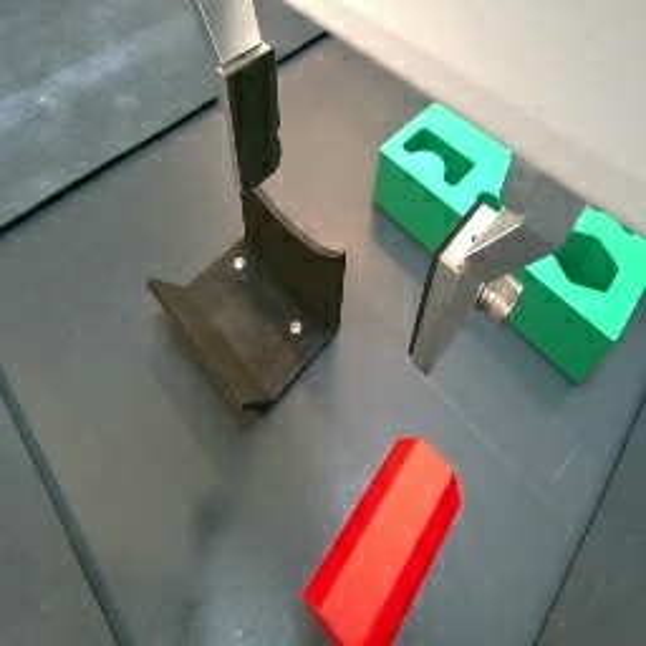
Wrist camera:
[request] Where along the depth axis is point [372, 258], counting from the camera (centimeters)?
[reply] Somewhere near 38.2 centimeters.
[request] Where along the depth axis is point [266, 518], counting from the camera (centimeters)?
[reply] Somewhere near 27.3 centimeters.
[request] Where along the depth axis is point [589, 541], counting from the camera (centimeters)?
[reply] Somewhere near 26.1 centimeters.
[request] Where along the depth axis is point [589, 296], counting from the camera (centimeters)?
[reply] Somewhere near 30.2 centimeters.
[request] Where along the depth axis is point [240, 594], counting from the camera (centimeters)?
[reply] Somewhere near 25.2 centimeters.
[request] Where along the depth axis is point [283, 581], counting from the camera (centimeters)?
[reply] Somewhere near 25.6 centimeters.
